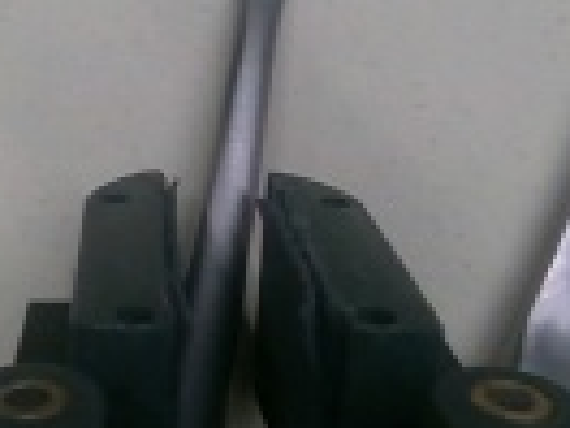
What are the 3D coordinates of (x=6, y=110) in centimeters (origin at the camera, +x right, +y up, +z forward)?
(-3.4, 1.3, 11.1)

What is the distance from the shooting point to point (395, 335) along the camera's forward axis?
73mm

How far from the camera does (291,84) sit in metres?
0.120

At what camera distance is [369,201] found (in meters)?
0.119

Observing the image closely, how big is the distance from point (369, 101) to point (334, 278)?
4.7 cm

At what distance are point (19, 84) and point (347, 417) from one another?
6.2cm

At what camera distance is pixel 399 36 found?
0.125m

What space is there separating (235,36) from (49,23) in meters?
0.024

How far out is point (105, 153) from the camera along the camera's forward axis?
0.113 m

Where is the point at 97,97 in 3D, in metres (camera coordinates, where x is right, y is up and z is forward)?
(-0.023, 0.014, 0.114)

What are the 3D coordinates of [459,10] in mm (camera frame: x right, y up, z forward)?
(22, 26, 128)

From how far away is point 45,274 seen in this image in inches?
4.24

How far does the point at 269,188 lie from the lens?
0.326 ft

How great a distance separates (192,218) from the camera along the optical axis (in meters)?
0.101

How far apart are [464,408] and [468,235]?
53 mm

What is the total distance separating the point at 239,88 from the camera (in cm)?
11.7

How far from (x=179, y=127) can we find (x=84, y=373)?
4.9 centimetres
